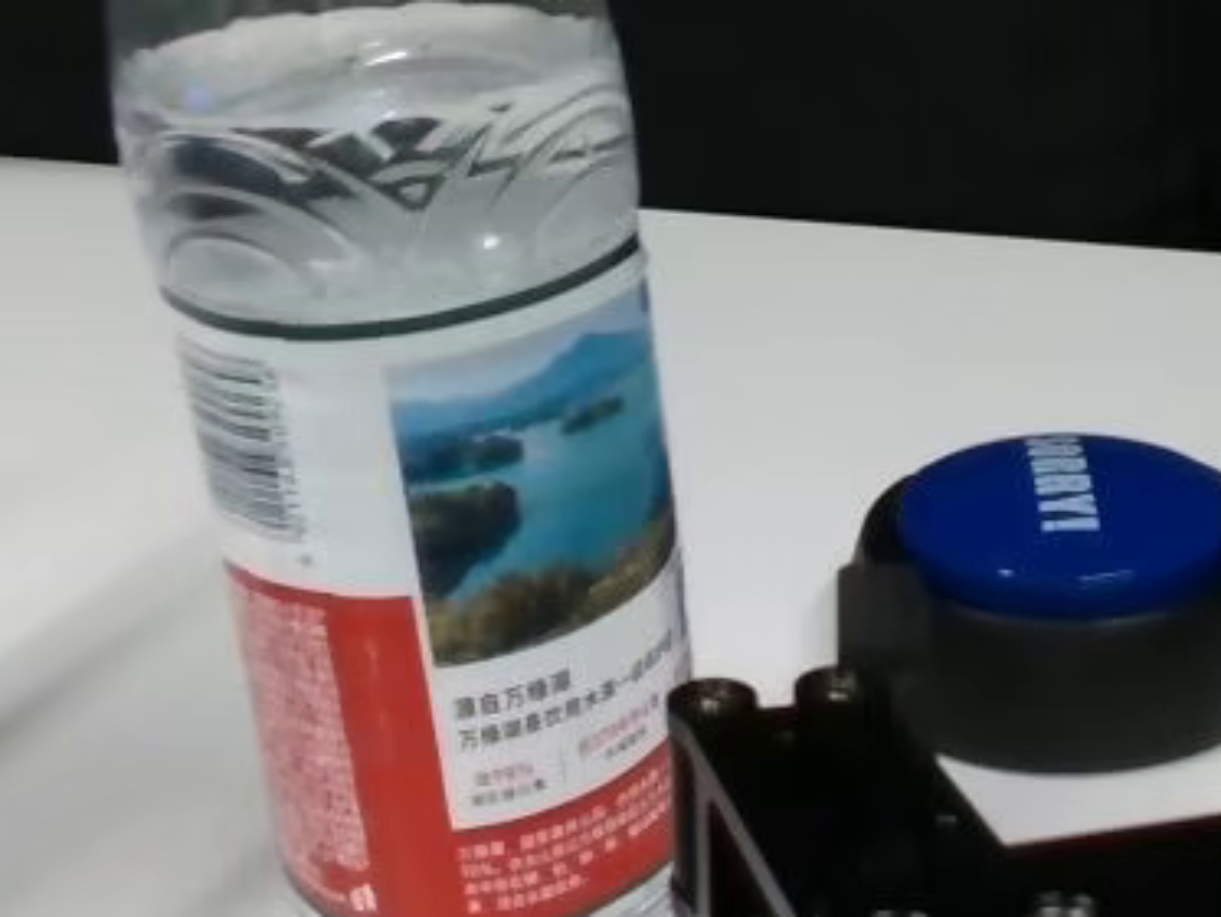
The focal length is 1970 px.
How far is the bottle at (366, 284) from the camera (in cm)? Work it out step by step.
Actual size ≈ 5.7 cm
Edge pixels: (170, 306), (635, 255)
Size in the image = √((635 - 170)² + (306 - 255)²) = 468 px
Distance from the camera = focal length · actual size / size in the image = 1970 · 5.7 / 468 = 24.0 cm
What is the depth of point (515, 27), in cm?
23.3
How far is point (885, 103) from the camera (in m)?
0.637
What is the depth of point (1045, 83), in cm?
61.9
